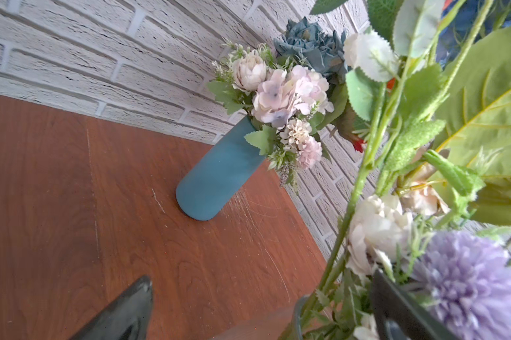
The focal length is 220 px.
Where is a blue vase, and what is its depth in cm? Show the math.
Position in the image: (227, 165)
Edges: (205, 155), (240, 187)
Size in the image = √((240 - 205)² + (187 - 155)²) = 47 px
True size ≈ 8.6 cm
Depth = focal length · true size / size in the image = 220 · 8.6 / 47 = 40.3 cm
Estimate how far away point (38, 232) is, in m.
0.269
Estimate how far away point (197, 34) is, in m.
0.444
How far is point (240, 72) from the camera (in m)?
0.289
